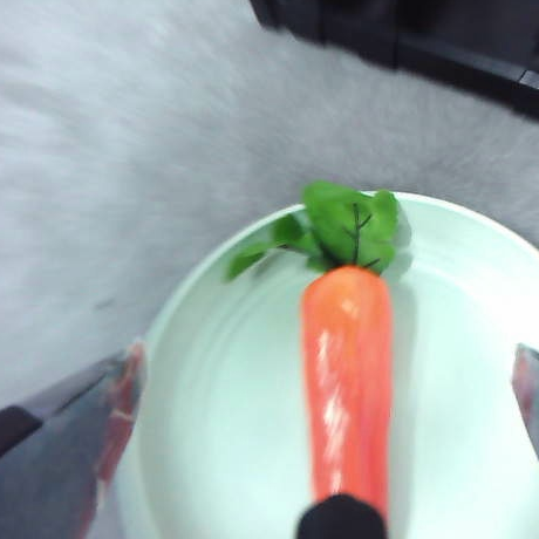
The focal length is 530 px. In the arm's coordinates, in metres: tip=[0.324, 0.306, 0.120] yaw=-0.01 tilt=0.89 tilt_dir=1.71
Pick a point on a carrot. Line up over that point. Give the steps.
Carrot: pixel (347, 387)
Going straight down, the gripper lands at: (366, 420)
Offset right in the picture ≈ -0.006 m
Offset up in the picture ≈ 0.011 m
Picture right, in the arm's axes = (cos(yaw), sin(yaw)) = (cos(-0.01), sin(-0.01)) = (1.000, -0.010)
Picture up, in the arm's axes = (-sin(yaw), cos(yaw)) = (0.010, 1.000)
Move = offset right * picture right + offset up * picture up = -0.006 * (1.000, -0.010) + 0.011 * (0.010, 1.000) = (-0.006, 0.011) m
Goal = tip + move = (0.324, 0.306) + (-0.006, 0.011) = (0.318, 0.317) m
Distance to move = sqrt((-0.006)^2 + 0.011^2) = 0.013 m
Already lined up (within 0.02 m)? 0.013 < 0.02, so yes
